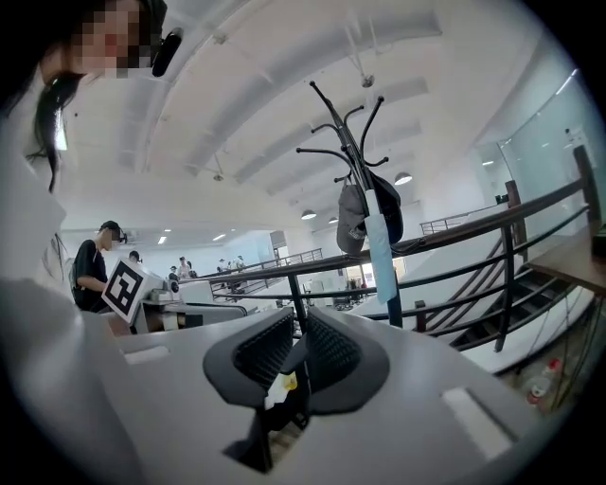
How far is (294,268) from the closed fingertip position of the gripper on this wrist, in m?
0.882

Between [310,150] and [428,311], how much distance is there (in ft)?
3.362

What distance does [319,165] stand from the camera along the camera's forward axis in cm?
404.2

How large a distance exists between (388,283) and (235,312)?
0.412 m

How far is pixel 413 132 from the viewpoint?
276.4 centimetres

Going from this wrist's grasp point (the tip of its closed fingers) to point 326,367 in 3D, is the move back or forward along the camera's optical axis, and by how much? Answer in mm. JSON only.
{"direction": "back", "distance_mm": 32}

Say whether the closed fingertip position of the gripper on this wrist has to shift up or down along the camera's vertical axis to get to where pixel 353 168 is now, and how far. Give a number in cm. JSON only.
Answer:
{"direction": "up", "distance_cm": 31.4}

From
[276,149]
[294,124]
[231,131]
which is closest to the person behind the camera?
[231,131]

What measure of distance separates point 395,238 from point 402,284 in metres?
0.436

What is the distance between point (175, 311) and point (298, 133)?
11.967 ft

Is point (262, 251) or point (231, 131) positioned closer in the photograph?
point (231, 131)

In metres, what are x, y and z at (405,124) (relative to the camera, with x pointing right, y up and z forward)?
(2.632, 2.917, 2.567)

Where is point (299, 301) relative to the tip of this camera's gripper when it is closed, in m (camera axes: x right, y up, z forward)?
(-0.010, -0.394, 0.869)

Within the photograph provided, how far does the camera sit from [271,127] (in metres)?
2.459

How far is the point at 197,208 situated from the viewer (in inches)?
123.84

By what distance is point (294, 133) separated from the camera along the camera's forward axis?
109.31 inches

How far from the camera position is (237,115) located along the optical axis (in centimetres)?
189.5

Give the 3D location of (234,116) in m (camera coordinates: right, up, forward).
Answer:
(-1.177, 2.144, 1.891)

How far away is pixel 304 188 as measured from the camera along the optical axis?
497.4 cm

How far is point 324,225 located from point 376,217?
19.255ft

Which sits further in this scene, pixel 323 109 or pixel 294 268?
pixel 323 109

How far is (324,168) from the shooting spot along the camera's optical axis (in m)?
4.180

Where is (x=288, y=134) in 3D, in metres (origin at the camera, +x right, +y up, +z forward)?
(-0.306, 2.345, 2.761)

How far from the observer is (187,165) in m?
2.461

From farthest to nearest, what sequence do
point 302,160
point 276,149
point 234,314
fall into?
point 302,160 > point 276,149 > point 234,314

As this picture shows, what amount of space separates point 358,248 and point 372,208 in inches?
7.97

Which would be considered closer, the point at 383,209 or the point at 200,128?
the point at 383,209
